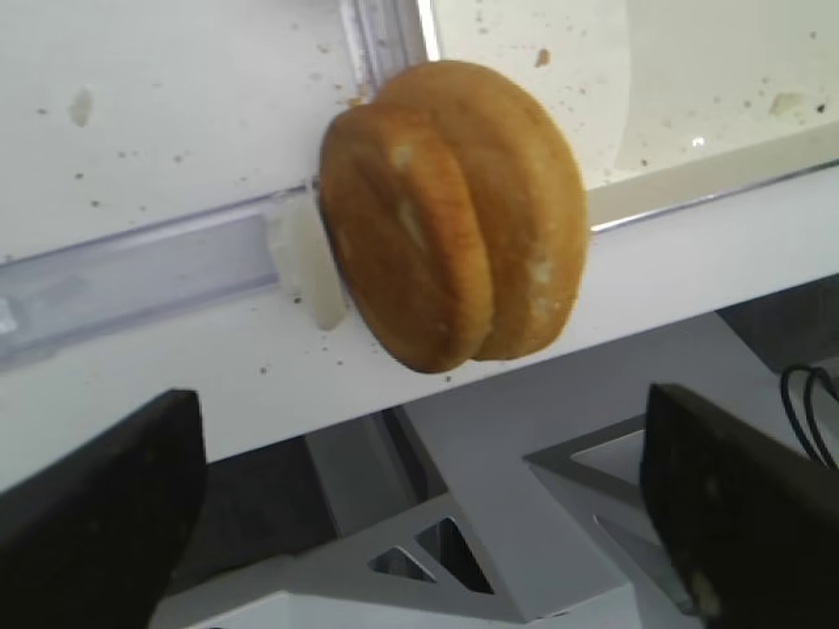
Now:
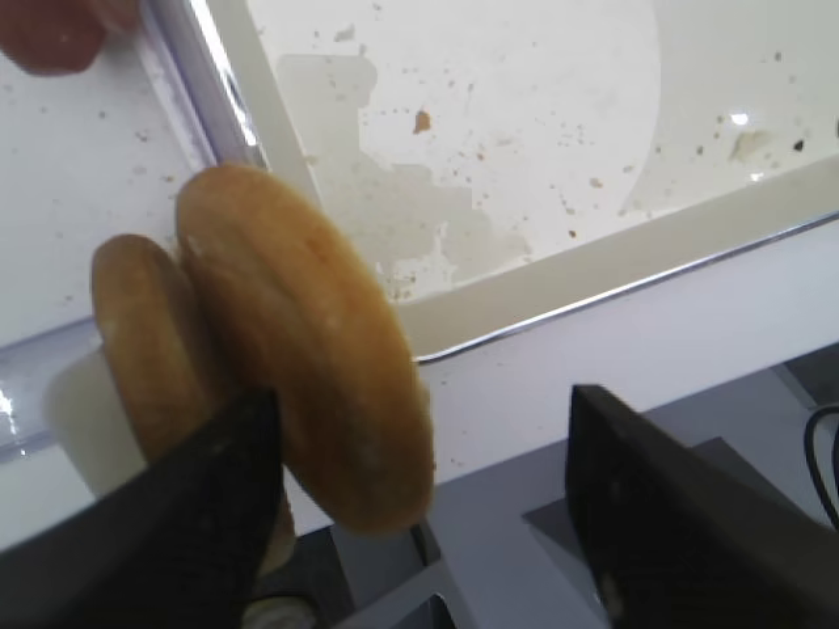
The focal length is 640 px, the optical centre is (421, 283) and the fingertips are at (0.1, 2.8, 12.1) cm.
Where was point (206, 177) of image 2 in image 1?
[423, 67]
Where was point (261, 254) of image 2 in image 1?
[484, 118]
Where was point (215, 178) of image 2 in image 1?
[433, 68]
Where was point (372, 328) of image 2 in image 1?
[566, 174]
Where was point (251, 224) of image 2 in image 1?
[481, 93]
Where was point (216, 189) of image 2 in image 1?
[437, 74]
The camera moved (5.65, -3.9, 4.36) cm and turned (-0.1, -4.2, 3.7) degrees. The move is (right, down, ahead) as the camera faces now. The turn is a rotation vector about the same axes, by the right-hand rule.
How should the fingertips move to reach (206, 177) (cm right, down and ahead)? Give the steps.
In image 1: (423, 67)
Lens distortion: small
Without the rotation = (423, 67) rotated by (0.1, 4.2, -3.7) degrees = (456, 64)
Shift in x = 456 − 206 = 250 px
Pixels from centre = 456 − 421 = 35 px
Depth = (focal length × move right − pixels from centre × move ahead) ÷ shift = (640 × 5.65 − 35 × 4.36) ÷ 250 = (3616 − 152.6) ÷ 250 = 3463.4 ÷ 250 = 13.9 cm
Right of the camera = (x − centre x) × depth ÷ focal length = (206 − 421) × 13.9 ÷ 640 = -4.7 cm
Down from the camera = (y − centre y) × depth ÷ focal length = (177 − 283) × 13.9 ÷ 640 = -2.3 cm
From the fingertips = (right, down, depth) − fingertips = (-4.7, -2.3, 13.9) − (0.1, 2.8, 12.1) = (-4.8, -5.1, 1.8) cm
If I closed now, would that point be between the fingertips? no
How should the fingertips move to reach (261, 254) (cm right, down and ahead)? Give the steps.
In image 1: (484, 118)
Lens distortion: small
Without the rotation = (484, 118) rotated by (0.1, 4.2, -3.7) degrees = (521, 110)
Shift in x = 521 − 261 = 260 px
Pixels from centre = 521 − 421 = 100 px
Depth = (focal length × move right − pixels from centre × move ahead) ÷ shift = (640 × 5.65 − 100 × 4.36) ÷ 260 = (3616 − 436) ÷ 260 = 3180 ÷ 260 = 12.2 cm
Right of the camera = (x − centre x) × depth ÷ focal length = (261 − 421) × 12.2 ÷ 640 = -3.0 cm
Down from the camera = (y − centre y) × depth ÷ focal length = (254 − 283) × 12.2 ÷ 640 = -0.6 cm
From the fingertips = (right, down, depth) − fingertips = (-3.0, -0.6, 12.2) − (0.1, 2.8, 12.1) = (-3.1, -3.4, 0.1) cm
If I closed now, would that point be between the fingertips? no
